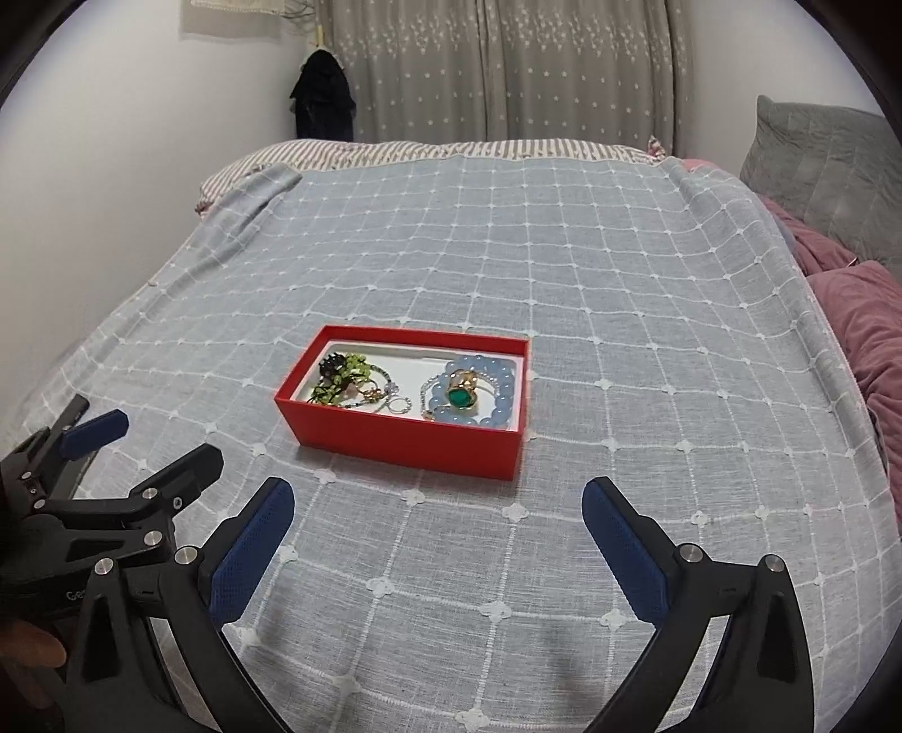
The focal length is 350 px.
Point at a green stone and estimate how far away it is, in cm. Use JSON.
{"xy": [461, 398], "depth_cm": 24.2}
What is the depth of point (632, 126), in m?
1.414
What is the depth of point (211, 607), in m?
0.049
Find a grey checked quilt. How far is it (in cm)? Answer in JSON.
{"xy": [418, 601], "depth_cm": 17.6}
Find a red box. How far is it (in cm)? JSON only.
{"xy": [389, 438], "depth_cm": 23.4}
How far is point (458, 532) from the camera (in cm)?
21.1
